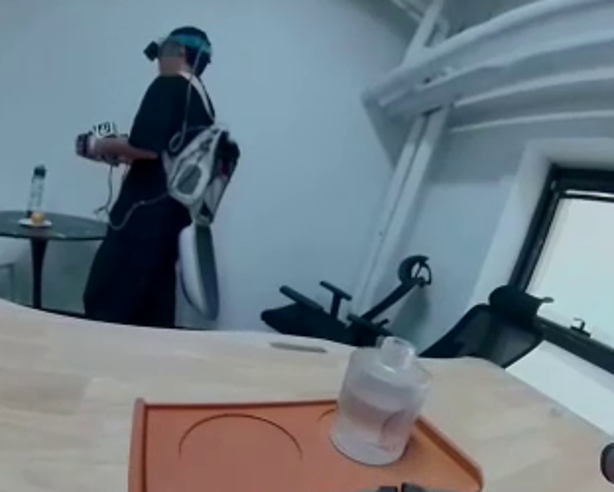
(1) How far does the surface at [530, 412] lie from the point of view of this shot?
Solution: 0.46 m
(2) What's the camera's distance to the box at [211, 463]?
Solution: 0.15 m
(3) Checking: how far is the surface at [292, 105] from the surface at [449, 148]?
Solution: 1.06 m
